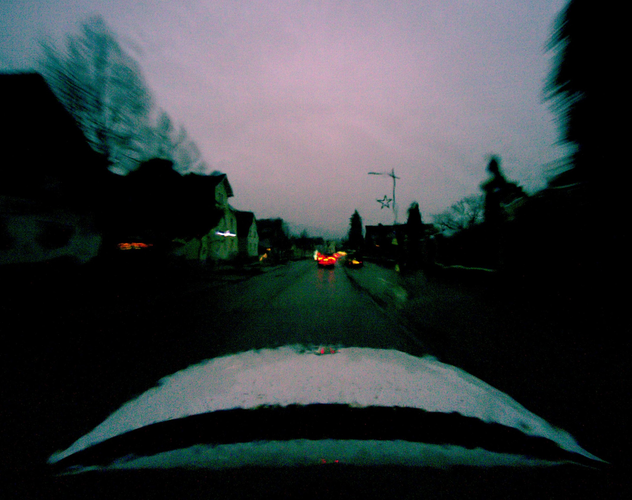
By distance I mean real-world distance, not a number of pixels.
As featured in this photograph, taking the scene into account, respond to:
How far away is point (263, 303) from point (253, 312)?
1.18 meters

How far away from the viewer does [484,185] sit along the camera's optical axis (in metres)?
10.9

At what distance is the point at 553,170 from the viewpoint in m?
4.32

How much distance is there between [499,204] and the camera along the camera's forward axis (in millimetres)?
10518

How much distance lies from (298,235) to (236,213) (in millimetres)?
29564

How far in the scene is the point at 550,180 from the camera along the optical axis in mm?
5826

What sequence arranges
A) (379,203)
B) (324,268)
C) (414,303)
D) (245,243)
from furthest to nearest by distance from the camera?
(245,243) > (324,268) > (379,203) > (414,303)

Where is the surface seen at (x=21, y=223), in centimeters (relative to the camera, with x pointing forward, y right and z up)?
(1239, -1460, 132)

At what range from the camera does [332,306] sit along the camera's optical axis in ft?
24.2

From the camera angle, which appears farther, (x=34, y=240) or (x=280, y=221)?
(x=280, y=221)

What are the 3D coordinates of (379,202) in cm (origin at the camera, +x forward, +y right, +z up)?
(2174, 545, 402)

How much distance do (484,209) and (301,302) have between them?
904 centimetres

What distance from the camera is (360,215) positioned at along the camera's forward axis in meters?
61.2

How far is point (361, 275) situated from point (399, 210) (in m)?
8.02

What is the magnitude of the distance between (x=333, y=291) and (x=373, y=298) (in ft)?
6.85

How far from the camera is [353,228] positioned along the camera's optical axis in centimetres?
5961

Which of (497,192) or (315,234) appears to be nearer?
(497,192)

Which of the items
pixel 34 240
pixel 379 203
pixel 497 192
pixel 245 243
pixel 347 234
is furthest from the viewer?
pixel 347 234

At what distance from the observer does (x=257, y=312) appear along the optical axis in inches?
267

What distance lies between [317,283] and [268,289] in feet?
9.68

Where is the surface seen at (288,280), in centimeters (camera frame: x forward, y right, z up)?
(1484, -162, -177)

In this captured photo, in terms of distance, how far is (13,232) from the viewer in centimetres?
1205

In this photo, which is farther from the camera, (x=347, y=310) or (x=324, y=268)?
(x=324, y=268)
